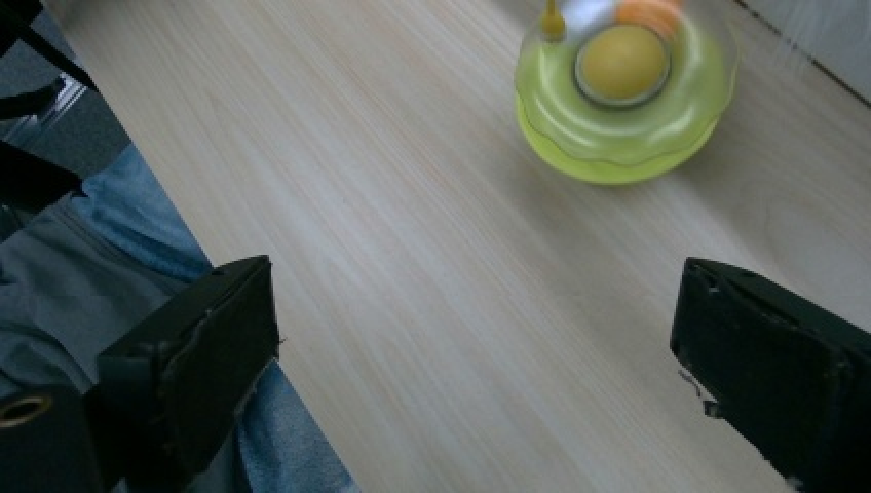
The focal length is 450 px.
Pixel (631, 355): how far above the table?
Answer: Its height is 0.000 meters.
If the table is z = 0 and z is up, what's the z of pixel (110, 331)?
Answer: It's 0.019 meters up.
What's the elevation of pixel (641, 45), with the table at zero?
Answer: Its height is 0.059 meters.
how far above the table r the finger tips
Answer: I'd estimate 0.130 meters.
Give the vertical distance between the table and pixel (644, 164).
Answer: Its height is 0.045 meters.
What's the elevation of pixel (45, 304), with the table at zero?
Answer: Its height is 0.026 meters.
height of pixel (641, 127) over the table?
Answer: Its height is 0.053 meters.
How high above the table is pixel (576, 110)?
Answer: Its height is 0.055 meters.
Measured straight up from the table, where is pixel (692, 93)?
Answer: It's 0.053 meters up.
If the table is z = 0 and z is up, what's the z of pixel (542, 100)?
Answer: It's 0.055 meters up.
